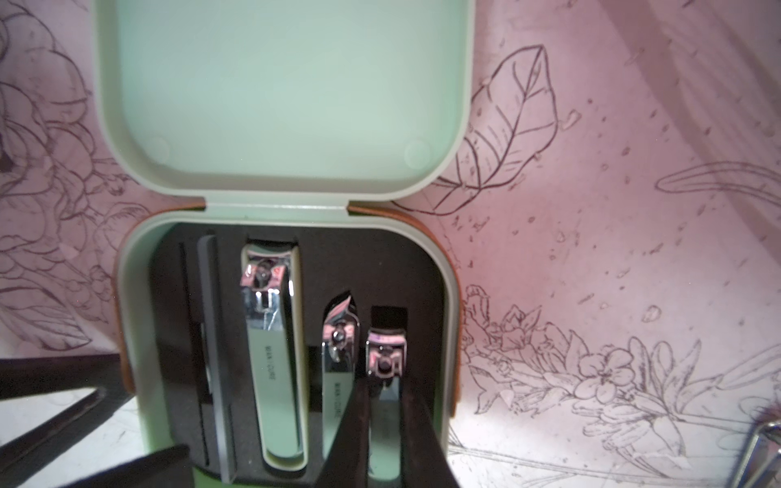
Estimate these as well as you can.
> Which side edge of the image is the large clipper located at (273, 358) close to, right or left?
left
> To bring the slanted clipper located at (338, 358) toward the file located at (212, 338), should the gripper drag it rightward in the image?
no
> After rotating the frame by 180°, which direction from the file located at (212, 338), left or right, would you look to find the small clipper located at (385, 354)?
left
